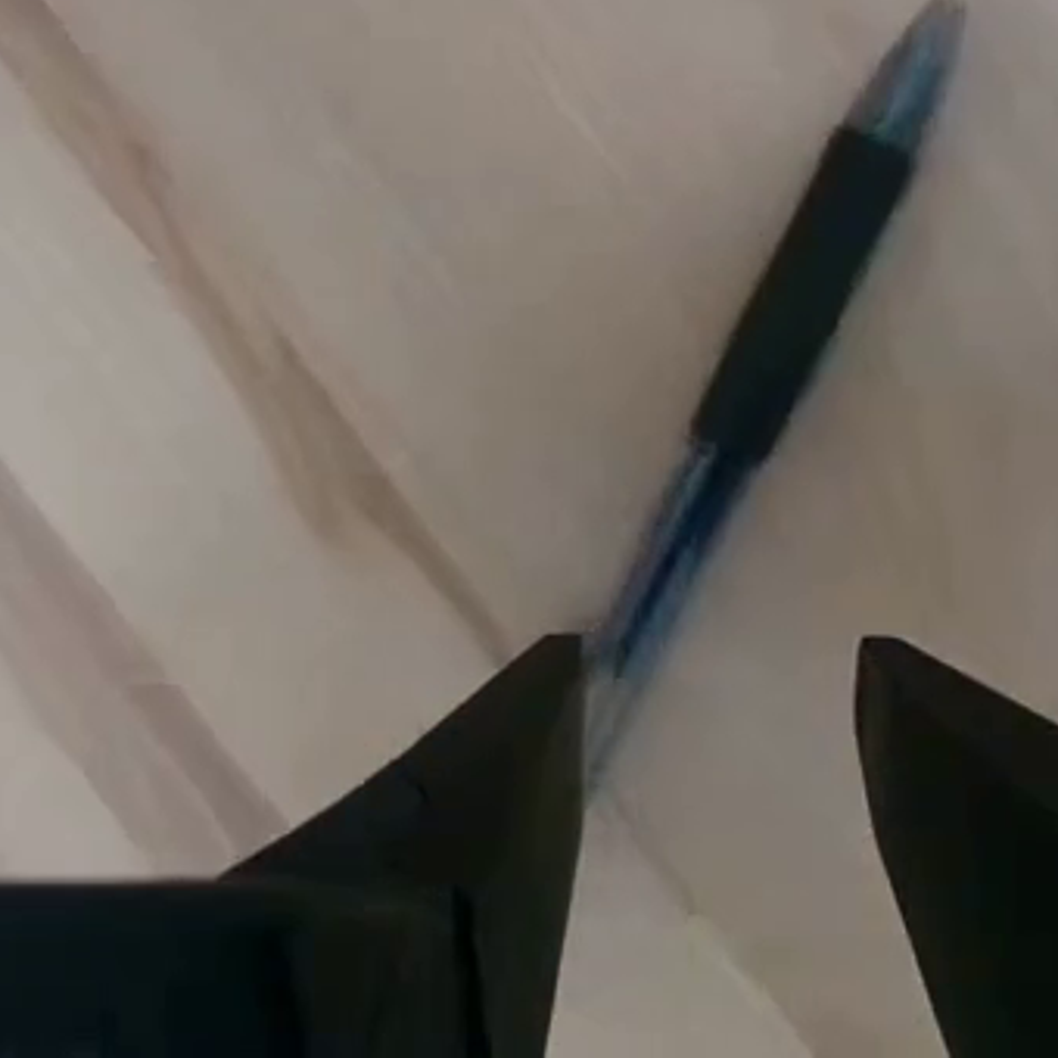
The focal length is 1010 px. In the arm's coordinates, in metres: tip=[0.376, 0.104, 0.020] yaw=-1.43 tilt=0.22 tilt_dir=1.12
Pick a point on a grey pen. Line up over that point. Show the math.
Grey pen: pixel (788, 322)
Where the gripper would land: (732, 598)
Gap right in the image ≈ 0.005 m
Gap up in the image ≈ 0.037 m
Image right, in the arm's axes = (cos(yaw), sin(yaw)) = (cos(-1.43), sin(-1.43)) = (0.140, -0.990)
Image up, in the arm's axes = (-sin(yaw), cos(yaw)) = (0.990, 0.140)
Move = gap right × image right + gap up × image up = 0.005 × (0.140, -0.990) + 0.037 × (0.990, 0.140) = (0.037, 0.000) m
Goal = tip + move = (0.376, 0.104) + (0.037, 0.000) = (0.413, 0.104) m
Length of the move = √(0.037² + 0.000²) = 0.037 m
Lined up already (within 0.02 m)? 0.037 ≥ 0.02, so no
